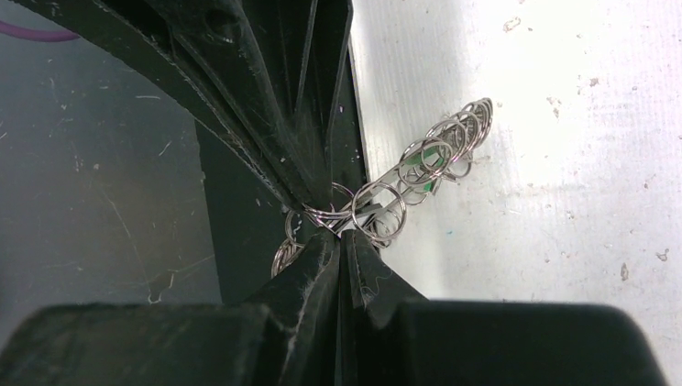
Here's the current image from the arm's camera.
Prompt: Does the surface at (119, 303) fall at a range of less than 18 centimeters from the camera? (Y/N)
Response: N

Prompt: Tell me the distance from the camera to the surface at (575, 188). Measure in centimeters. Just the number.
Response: 25.2

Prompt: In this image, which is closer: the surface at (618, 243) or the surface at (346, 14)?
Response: surface at (346, 14)

